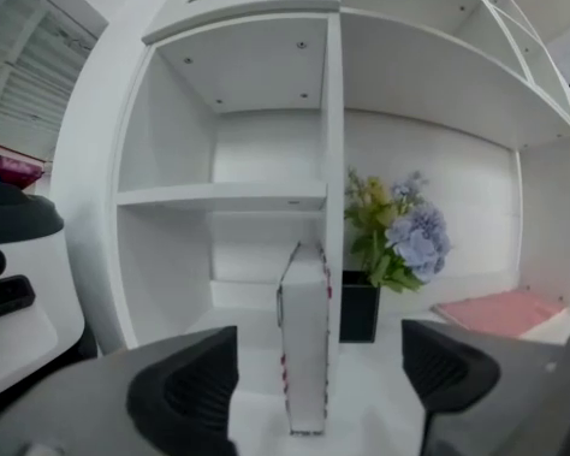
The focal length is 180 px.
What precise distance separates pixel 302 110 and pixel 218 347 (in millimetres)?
470

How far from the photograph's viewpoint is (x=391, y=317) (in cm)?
35.8

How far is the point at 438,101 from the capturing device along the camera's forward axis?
272mm

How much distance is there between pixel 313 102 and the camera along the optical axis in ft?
1.176

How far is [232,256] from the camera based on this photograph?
428mm

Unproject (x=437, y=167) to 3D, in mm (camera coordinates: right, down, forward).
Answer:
(384, -163, 359)

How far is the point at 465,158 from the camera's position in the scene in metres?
0.343

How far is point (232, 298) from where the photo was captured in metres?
0.420

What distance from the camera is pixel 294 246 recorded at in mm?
409

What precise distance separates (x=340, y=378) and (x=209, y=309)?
332 millimetres

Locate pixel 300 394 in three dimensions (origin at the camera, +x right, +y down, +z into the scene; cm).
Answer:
(0.8, 14.9, 12.6)

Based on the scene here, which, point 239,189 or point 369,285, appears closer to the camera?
point 239,189

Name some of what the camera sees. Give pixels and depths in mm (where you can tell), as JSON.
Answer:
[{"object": "white shelf", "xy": [226, 193], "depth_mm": 174}, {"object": "dark pot", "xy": [360, 307], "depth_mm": 278}, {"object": "flat pink sheet", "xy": [494, 312]}, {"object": "book", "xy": [307, 341], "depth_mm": 126}]

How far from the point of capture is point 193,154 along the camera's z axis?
35.6cm

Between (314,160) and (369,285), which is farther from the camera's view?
(314,160)

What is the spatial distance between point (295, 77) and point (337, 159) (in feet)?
0.824

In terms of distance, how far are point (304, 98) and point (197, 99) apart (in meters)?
0.227

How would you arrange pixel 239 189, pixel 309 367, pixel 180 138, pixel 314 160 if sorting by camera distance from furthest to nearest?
pixel 314 160 → pixel 180 138 → pixel 239 189 → pixel 309 367
